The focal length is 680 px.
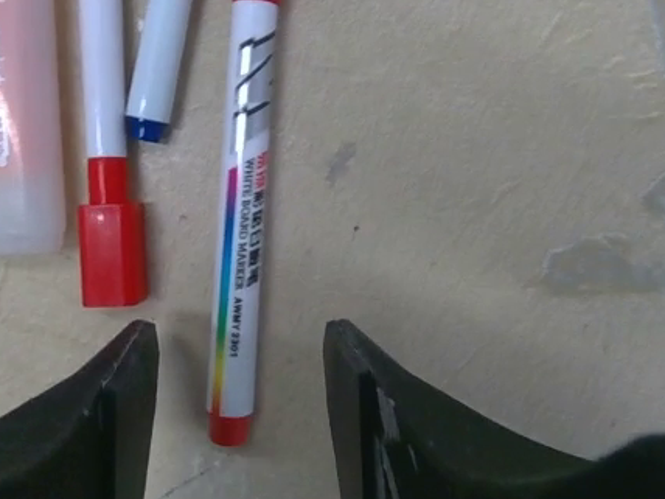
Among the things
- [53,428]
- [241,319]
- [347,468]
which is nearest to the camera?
[53,428]

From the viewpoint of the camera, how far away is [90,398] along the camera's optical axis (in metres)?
0.10

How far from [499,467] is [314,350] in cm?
8.8

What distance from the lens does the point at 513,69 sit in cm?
15.4

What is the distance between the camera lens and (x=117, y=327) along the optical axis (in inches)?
6.25

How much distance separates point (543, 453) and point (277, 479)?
9.1 cm

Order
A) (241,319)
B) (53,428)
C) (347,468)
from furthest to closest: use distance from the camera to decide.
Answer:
(241,319), (347,468), (53,428)

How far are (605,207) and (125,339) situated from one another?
0.11 meters

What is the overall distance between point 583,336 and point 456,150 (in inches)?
2.03

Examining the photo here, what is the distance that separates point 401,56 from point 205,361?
8.4 centimetres

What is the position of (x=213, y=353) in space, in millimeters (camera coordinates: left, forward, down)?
(28, 154, 24)

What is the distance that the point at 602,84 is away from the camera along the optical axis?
0.15m

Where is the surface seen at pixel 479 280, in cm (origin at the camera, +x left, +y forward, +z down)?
(-3.3, 16.0, 0.7)

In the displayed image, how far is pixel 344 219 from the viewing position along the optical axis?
0.516 feet

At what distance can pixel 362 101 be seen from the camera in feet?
0.51

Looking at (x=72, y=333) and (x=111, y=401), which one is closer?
(x=111, y=401)

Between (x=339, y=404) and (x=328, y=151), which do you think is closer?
(x=339, y=404)

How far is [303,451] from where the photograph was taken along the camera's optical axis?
16.3cm

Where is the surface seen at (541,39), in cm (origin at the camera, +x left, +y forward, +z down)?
(-4.6, 15.4, -4.6)

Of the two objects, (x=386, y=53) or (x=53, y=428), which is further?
(x=386, y=53)

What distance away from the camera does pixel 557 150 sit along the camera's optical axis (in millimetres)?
157

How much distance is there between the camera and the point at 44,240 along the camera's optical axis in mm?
146

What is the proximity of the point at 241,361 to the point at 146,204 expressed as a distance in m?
0.04
